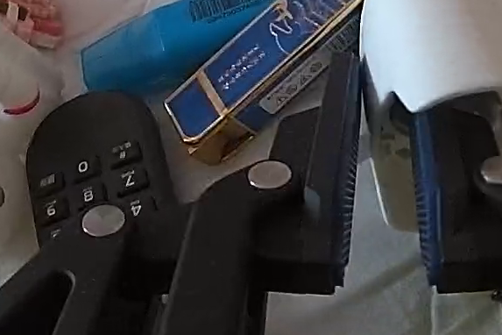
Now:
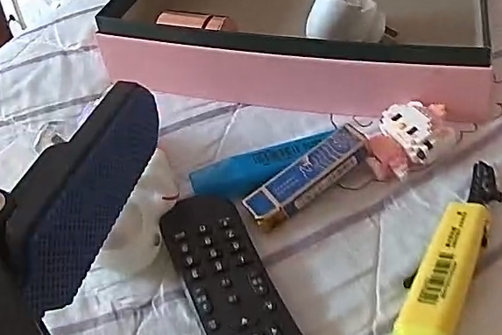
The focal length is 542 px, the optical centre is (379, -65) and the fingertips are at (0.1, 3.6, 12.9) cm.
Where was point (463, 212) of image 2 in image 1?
out of view
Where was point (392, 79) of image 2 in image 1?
out of view
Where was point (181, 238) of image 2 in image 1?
[49, 188]
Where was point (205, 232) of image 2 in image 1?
[87, 174]
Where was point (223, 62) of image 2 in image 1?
out of view
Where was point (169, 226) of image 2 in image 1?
[37, 164]
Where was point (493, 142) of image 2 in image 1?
out of view
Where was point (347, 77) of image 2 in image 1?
out of view
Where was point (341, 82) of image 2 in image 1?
out of view
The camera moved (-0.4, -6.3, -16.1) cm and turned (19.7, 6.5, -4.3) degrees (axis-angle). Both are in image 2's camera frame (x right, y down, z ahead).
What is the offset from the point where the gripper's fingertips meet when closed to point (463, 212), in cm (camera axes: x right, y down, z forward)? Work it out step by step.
In image 1: out of view, so can't triangulate
Estimated depth ≈ 24.4 cm
Right of the camera ≈ 4.2 cm
Down from the camera ≈ 13.9 cm
Offset = (right, down, depth) - fingertips = (4.2, 13.9, 24.4) - (0.1, 3.6, 12.9) = (4.1, 10.3, 11.5) cm
Would the fingertips close on that exact spot? no
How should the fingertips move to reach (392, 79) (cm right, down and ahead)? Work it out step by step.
In image 1: out of view, so can't triangulate
Estimated depth ≈ 33.7 cm
Right of the camera ≈ 0.9 cm
Down from the camera ≈ 9.1 cm
Offset = (right, down, depth) - fingertips = (0.9, 9.1, 33.7) - (0.1, 3.6, 12.9) = (0.8, 5.5, 20.8) cm
Would the fingertips close on that exact spot? no
